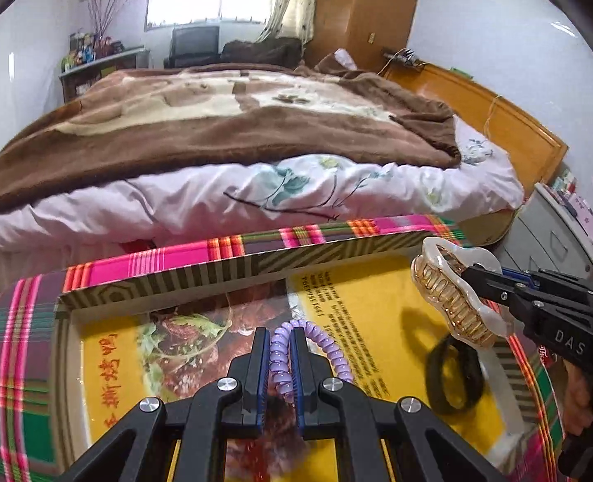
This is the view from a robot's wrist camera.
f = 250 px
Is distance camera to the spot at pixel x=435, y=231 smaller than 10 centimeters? no
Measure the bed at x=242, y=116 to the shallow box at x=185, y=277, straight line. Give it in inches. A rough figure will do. 21 inches
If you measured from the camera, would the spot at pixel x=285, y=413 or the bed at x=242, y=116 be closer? the spot at pixel x=285, y=413
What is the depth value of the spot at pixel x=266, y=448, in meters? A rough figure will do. 0.11 meters
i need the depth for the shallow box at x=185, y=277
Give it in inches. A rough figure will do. 6 inches
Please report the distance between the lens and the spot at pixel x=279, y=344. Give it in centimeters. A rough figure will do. 12 centimeters
